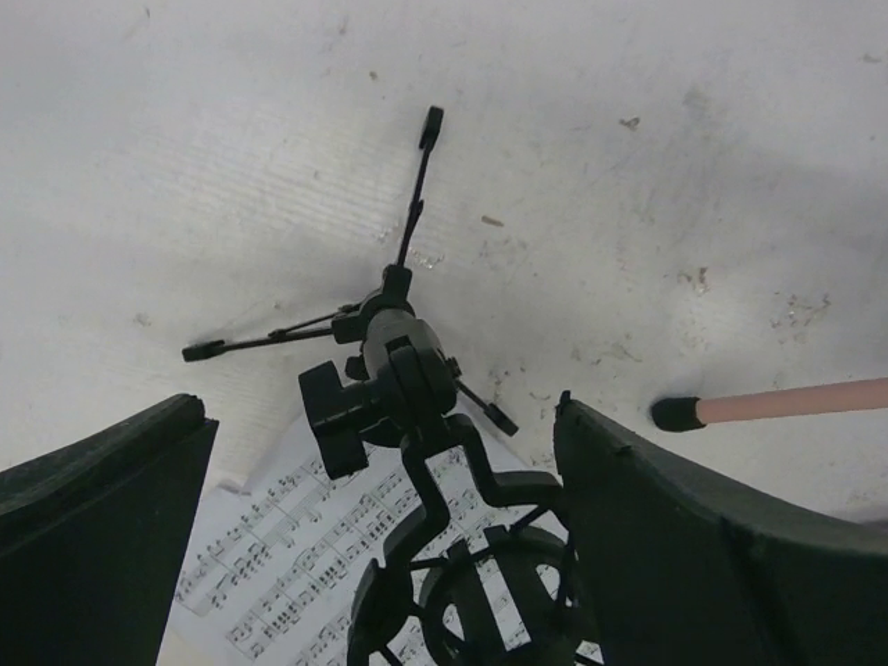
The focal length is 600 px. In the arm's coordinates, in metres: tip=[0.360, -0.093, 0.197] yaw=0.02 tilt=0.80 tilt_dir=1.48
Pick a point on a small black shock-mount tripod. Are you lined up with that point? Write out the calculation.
Small black shock-mount tripod: pixel (390, 347)
Where the gripper would land if it went straight down: (378, 408)
Gap right in the image ≈ 0.002 m
Gap up in the image ≈ 0.016 m
Image right, in the arm's axes = (cos(yaw), sin(yaw)) = (cos(0.02), sin(0.02)) = (1.000, 0.020)
Image up, in the arm's axes = (-sin(yaw), cos(yaw)) = (-0.020, 1.000)
Move = gap right × image right + gap up × image up = 0.002 × (1.000, 0.020) + 0.016 × (-0.020, 1.000) = (0.002, 0.016) m
Goal = tip + move = (0.360, -0.093) + (0.002, 0.016) = (0.362, -0.077) m
Length of the move = √(0.002² + 0.016²) = 0.016 m
Lined up (within 0.02 m)? 0.016 < 0.02, so yes
